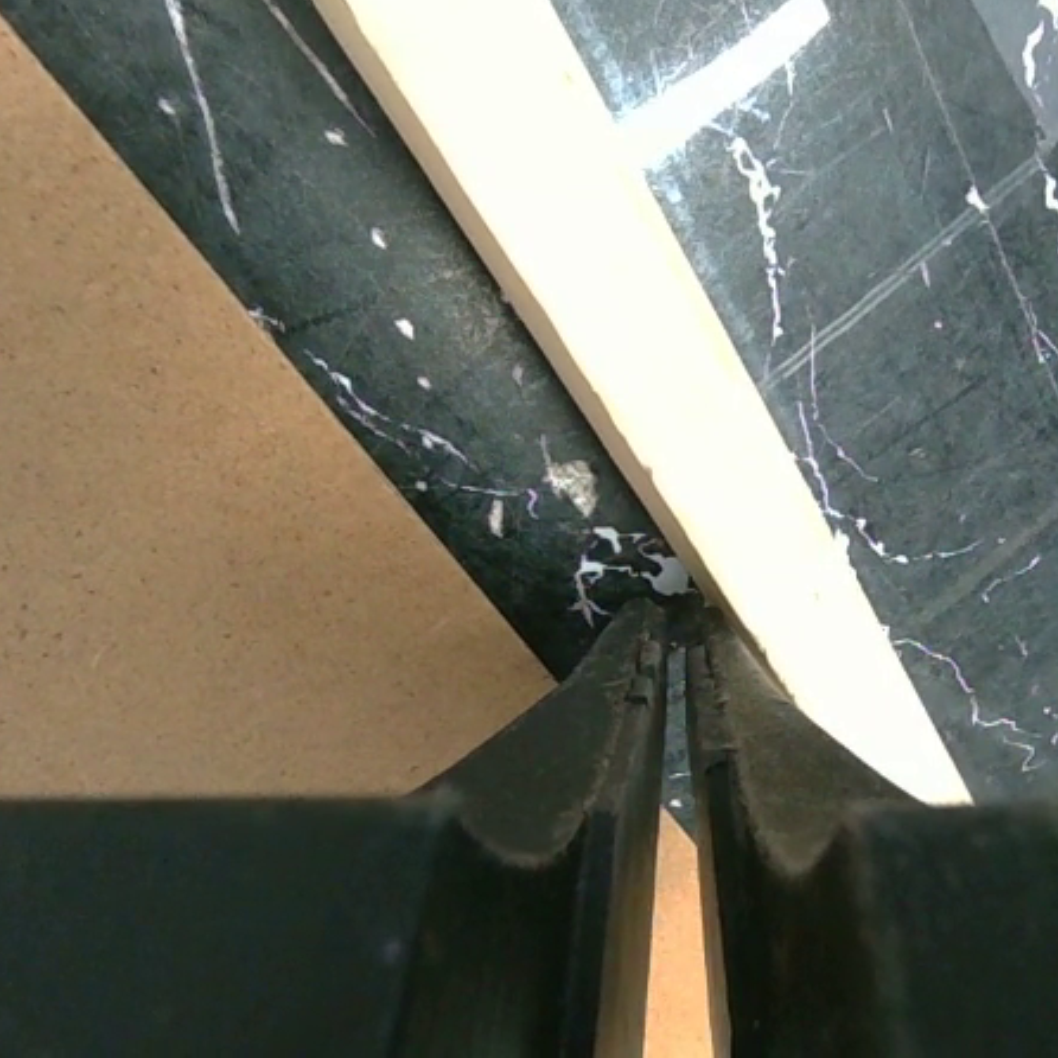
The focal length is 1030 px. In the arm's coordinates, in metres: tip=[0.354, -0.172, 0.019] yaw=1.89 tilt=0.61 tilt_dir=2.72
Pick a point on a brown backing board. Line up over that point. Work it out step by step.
Brown backing board: pixel (79, 577)
Where the gripper would land: (669, 620)
Gap right in the image ~ -0.071 m
Gap up in the image ~ 0.025 m
Image right, in the arm's axes = (cos(yaw), sin(yaw)) = (cos(1.89), sin(1.89)) = (-0.314, 0.949)
Image up, in the arm's axes = (-sin(yaw), cos(yaw)) = (-0.949, -0.314)
Move = gap right * image right + gap up * image up = -0.071 * (-0.314, 0.949) + 0.025 * (-0.949, -0.314) = (-0.001, -0.075) m
Target = tip + move = (0.354, -0.172) + (-0.001, -0.075) = (0.353, -0.247) m
Distance to move = sqrt((-0.001)**2 + (-0.075)**2) = 0.075 m
Lined up before moving (within 0.02 m)? 0.075 >= 0.02, so no
